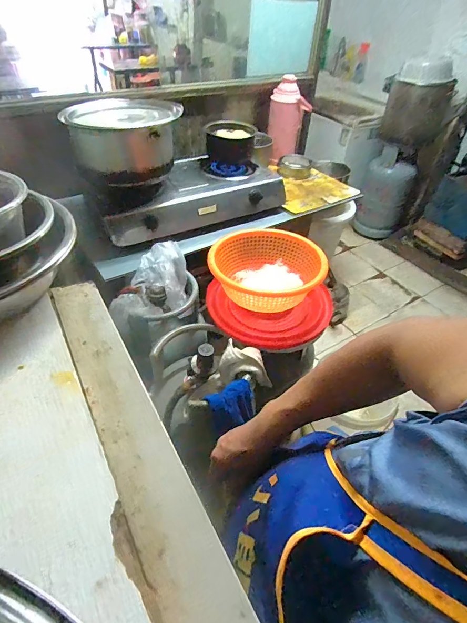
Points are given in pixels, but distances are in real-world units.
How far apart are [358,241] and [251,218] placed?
130.6 cm

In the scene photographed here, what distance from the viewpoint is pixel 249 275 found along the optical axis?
1093 mm

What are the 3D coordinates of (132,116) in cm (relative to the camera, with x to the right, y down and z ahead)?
(-31.0, -60.2, 108.0)

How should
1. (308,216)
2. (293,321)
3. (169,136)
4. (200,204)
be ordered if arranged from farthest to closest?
(308,216) → (200,204) → (169,136) → (293,321)

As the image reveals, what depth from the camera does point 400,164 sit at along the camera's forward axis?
6.626 feet

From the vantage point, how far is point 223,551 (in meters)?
0.190

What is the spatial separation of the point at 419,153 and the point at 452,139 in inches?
18.59

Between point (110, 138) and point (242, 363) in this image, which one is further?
point (110, 138)

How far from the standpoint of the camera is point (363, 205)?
231.4cm

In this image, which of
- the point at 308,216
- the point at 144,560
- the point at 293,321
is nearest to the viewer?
the point at 144,560

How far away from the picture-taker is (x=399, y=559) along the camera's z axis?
203mm

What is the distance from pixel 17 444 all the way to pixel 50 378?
4.8 cm

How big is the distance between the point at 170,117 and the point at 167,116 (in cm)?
2.1

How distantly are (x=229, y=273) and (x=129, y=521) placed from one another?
2.924 feet

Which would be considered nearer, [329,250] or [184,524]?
[184,524]

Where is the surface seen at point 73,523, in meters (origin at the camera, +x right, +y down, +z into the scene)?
(-0.081, 0.107, 0.177)

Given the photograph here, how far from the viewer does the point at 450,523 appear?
0.176m

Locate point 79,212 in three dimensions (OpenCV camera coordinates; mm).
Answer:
(-477, -305, 1085)

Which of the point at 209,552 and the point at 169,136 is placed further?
the point at 169,136

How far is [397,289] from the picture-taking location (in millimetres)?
2075

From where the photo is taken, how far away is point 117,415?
24.9 centimetres

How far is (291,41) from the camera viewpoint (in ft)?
5.051

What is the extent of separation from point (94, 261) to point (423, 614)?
1.112m
